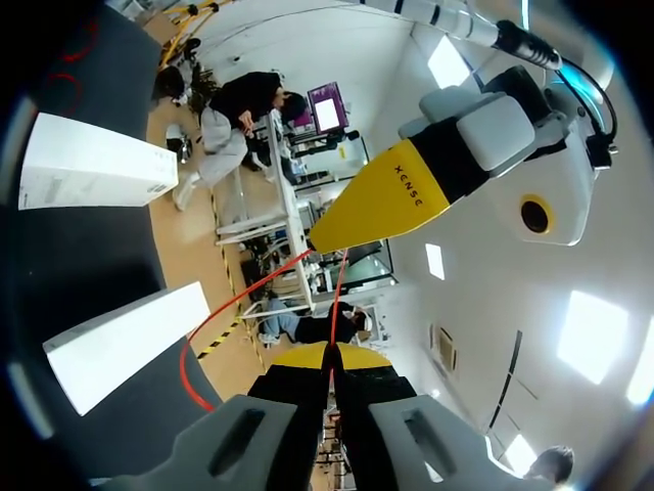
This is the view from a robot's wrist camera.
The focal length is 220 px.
closest between pixel [485, 378] and pixel [188, 218]: pixel [188, 218]
estimated depth of pixel [439, 344]: 3.58 m
shallower of pixel [406, 274] and pixel [151, 285]: pixel [151, 285]
pixel [414, 155] depth estimate: 0.08 m
